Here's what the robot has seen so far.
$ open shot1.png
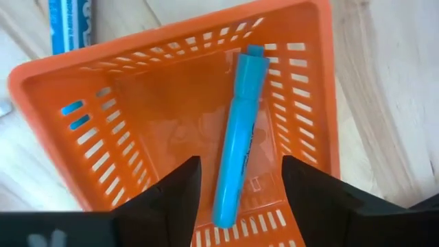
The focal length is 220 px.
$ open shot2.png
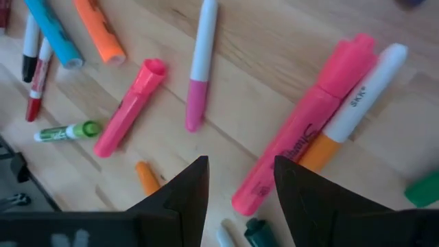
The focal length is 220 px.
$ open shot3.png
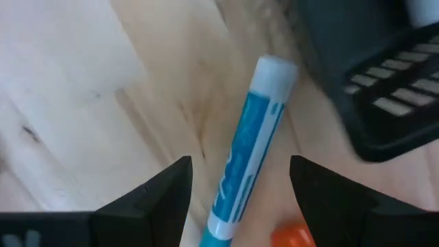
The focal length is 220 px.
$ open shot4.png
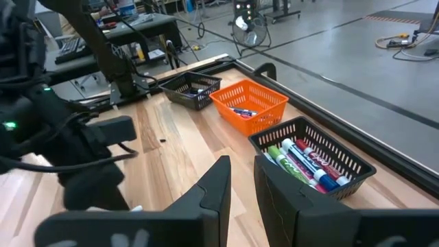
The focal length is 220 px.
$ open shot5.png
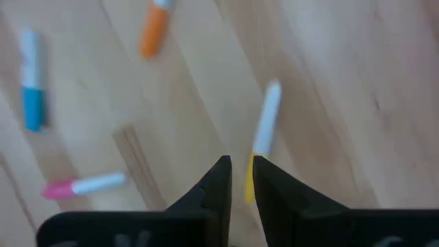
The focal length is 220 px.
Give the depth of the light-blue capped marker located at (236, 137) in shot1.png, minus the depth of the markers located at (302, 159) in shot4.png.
-218 mm
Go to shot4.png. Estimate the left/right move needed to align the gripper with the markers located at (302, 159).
118 mm to the right
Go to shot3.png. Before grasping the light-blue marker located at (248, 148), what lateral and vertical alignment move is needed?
3 mm to the right and 9 mm up
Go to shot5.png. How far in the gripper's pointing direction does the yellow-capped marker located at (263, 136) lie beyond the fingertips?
55 mm
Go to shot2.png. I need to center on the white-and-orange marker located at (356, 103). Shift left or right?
right
